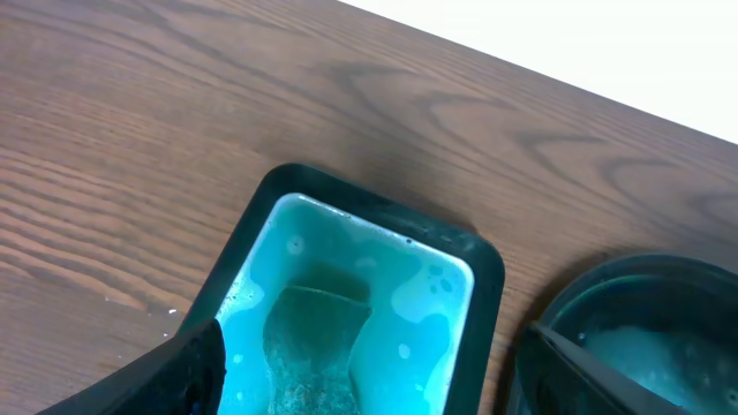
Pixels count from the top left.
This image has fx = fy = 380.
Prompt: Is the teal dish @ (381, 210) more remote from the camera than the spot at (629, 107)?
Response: No

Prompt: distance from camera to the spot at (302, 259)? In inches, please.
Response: About 11.1 inches

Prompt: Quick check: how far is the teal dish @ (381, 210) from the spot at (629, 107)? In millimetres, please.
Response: About 339 millimetres

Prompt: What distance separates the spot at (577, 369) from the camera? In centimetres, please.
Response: About 7.0 centimetres

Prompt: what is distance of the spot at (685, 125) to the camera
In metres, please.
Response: About 0.432 metres

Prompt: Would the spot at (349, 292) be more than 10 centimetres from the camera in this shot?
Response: Yes

